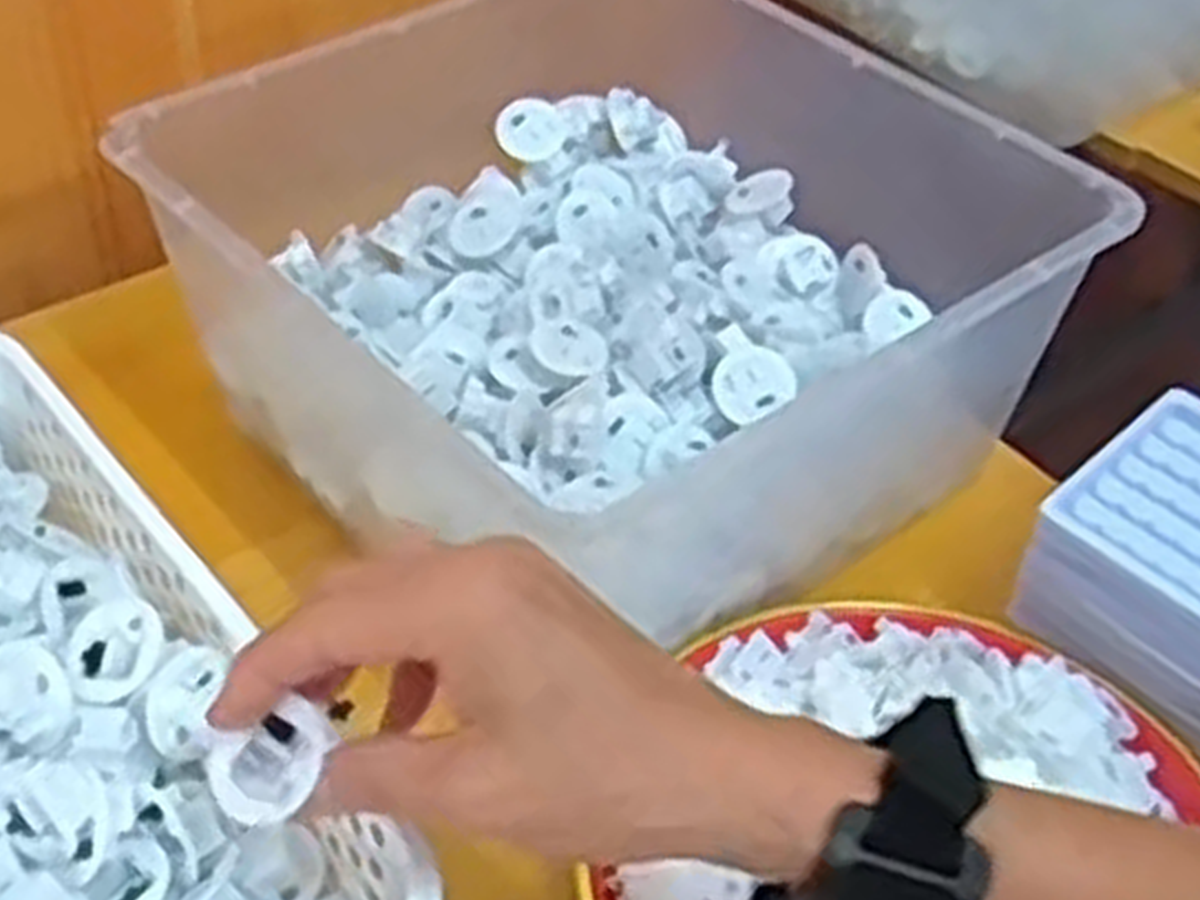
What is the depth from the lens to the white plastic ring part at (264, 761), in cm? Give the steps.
Edge pixels: (211, 793), (338, 735)
Real size across the view ≈ 3.6 cm
Size in the image = √((338 - 211)² + (793 - 735)²) = 140 px
Focal length ≈ 1540 px
Distance = focal length × real size / size in the image = 1540 × 3.6 / 140 = 39.6 cm
